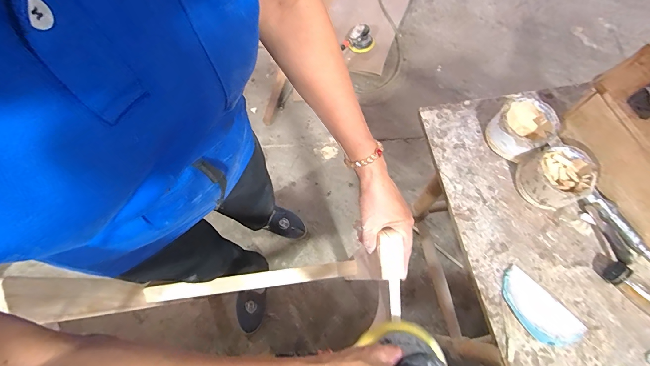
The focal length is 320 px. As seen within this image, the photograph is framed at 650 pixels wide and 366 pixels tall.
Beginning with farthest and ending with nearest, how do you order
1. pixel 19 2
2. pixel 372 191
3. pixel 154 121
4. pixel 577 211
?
1. pixel 577 211
2. pixel 372 191
3. pixel 154 121
4. pixel 19 2

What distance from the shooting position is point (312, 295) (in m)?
1.061

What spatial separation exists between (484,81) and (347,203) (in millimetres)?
798

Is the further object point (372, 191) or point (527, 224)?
point (527, 224)

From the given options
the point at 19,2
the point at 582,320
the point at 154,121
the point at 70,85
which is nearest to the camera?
the point at 19,2

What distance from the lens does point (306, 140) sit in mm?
1283

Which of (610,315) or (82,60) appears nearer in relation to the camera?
(82,60)

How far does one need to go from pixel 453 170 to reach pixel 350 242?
65.9 centimetres

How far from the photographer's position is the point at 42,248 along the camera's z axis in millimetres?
162

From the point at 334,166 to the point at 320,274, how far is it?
24.27 inches

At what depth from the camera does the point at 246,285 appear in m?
0.690

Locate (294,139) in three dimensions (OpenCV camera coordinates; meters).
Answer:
(-0.123, -0.175, 1.285)

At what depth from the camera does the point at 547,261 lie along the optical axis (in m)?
0.463

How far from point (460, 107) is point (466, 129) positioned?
1.67 inches

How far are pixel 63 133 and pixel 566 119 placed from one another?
2.051 ft

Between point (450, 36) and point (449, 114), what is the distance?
1.142m

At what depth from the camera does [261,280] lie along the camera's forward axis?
685 millimetres

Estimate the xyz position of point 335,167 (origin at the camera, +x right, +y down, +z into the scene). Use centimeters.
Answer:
(4.0, -5.9, 124.2)

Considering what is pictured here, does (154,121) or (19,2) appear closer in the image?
(19,2)

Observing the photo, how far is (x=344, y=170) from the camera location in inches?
48.68

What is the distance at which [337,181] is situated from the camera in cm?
121.2

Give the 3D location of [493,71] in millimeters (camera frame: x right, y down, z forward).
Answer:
(736, -489, 1408)

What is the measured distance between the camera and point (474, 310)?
3.292 feet
